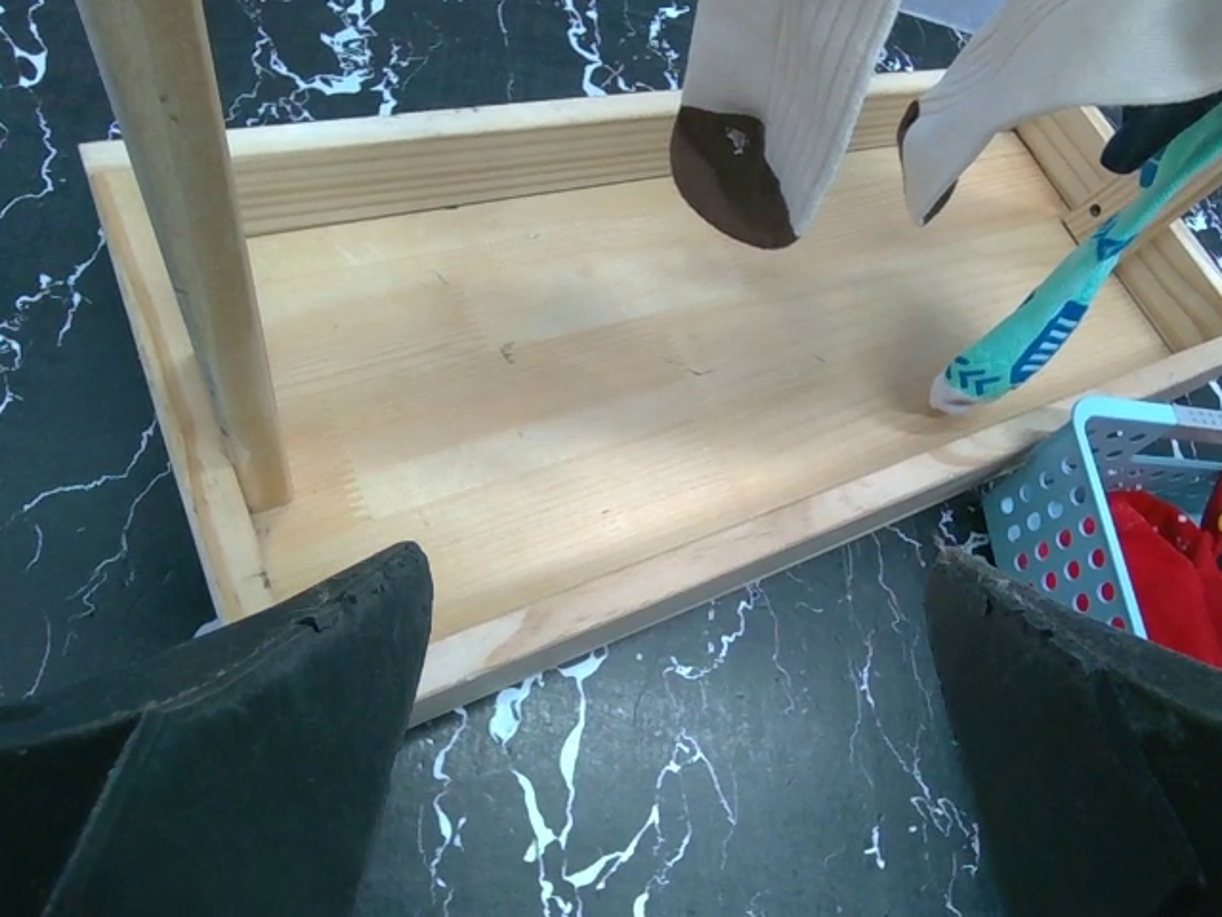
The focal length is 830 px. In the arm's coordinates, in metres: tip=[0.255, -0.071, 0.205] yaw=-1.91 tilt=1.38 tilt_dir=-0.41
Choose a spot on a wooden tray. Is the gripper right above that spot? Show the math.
Wooden tray: at (600, 400)
Where the gripper would land: (512, 742)
Error right in the image ~ 0.023 m
Error up in the image ~ 0.151 m
Image right, in the arm's axes = (cos(yaw), sin(yaw)) = (cos(-1.91), sin(-1.91)) = (-0.333, -0.943)
Image up, in the arm's axes = (-sin(yaw), cos(yaw)) = (0.943, -0.333)
Move = error right * image right + error up * image up = 0.023 * (-0.333, -0.943) + 0.151 * (0.943, -0.333) = (0.135, -0.072) m
Goal = tip + move = (0.255, -0.071) + (0.135, -0.072) = (0.390, -0.143) m
Length of the move = sqrt(0.135**2 + (-0.072)**2) = 0.153 m
Lined up (within 0.02 m)? 0.153 >= 0.02, so no
